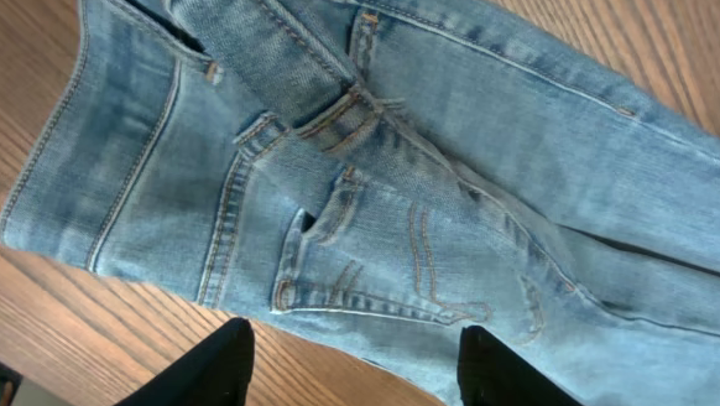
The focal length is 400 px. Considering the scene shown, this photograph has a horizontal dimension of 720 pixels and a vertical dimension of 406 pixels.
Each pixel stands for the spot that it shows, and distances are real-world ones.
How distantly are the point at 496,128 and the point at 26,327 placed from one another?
302mm

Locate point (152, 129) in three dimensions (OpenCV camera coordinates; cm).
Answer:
(-9.2, -3.3, 17.7)

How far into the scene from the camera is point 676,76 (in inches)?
8.00

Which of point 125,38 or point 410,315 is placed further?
point 410,315

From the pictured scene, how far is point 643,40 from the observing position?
19.5 cm

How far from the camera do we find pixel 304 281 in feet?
0.670

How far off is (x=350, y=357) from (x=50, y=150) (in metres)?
0.205

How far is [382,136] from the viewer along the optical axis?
187 mm

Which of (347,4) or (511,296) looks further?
(511,296)

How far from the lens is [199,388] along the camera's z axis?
0.216 feet

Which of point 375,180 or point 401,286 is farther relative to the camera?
point 401,286

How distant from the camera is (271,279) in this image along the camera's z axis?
199mm

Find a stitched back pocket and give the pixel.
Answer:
(394,265)

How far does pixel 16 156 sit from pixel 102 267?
8.5 centimetres

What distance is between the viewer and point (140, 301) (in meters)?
0.242

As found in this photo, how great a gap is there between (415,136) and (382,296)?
8.7 cm

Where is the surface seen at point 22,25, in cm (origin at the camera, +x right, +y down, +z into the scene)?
(-15.1, -8.0, 17.7)

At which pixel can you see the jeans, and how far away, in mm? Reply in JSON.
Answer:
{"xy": [432, 197], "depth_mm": 199}

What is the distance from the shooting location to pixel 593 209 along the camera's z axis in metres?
0.234
